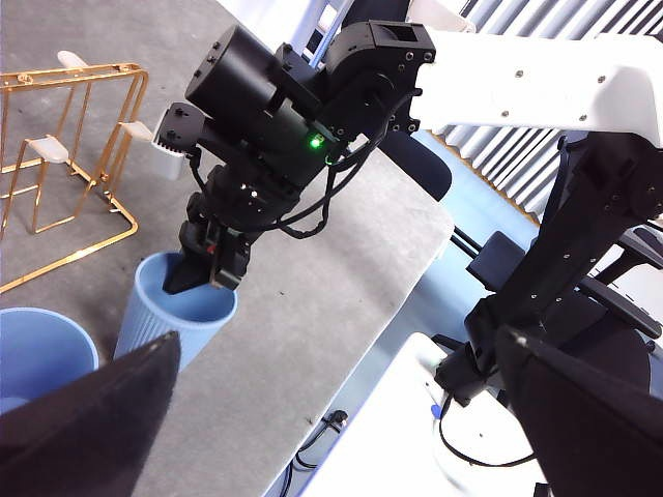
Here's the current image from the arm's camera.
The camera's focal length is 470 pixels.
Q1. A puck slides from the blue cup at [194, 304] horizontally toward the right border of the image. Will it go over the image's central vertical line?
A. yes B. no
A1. A. yes

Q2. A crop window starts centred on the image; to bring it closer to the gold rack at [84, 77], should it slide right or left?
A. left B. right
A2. A. left

